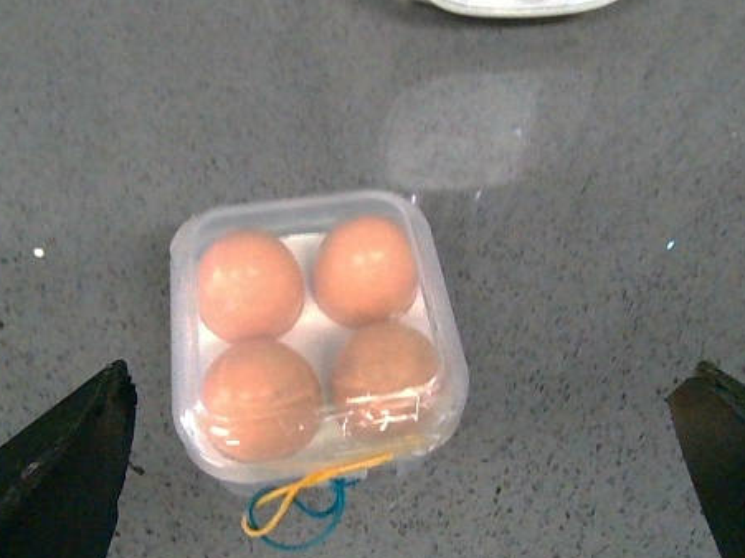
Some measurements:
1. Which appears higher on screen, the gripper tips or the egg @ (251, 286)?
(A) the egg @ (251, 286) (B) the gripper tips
A
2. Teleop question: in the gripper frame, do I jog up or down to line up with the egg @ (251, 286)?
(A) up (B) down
B
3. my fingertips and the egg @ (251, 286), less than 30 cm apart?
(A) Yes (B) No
A
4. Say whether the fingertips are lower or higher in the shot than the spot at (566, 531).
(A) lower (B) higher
B
